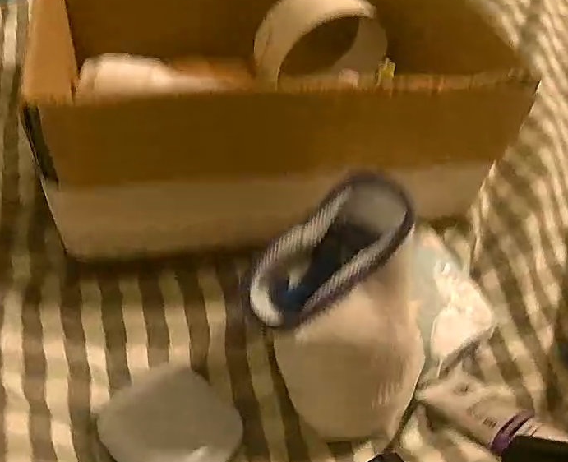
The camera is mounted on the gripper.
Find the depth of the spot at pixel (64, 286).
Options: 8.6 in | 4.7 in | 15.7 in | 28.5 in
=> 8.6 in
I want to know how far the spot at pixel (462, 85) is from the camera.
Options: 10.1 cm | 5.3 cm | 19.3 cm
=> 19.3 cm
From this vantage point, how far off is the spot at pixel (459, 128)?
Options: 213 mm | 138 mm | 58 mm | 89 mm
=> 213 mm
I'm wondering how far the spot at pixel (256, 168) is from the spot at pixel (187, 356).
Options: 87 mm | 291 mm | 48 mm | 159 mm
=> 87 mm
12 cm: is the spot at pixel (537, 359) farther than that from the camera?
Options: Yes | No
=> Yes
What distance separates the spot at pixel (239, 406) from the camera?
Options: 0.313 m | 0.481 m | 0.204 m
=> 0.204 m
